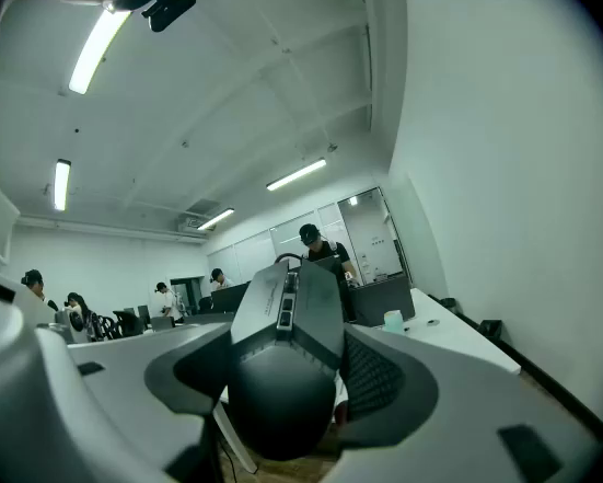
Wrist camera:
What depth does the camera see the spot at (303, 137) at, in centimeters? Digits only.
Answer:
293.6
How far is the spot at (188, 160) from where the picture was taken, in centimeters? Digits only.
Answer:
249.5
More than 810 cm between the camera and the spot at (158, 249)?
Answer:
No
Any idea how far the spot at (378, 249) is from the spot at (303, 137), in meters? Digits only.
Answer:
2.626
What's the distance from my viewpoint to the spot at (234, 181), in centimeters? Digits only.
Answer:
360.3
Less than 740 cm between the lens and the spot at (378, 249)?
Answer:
Yes
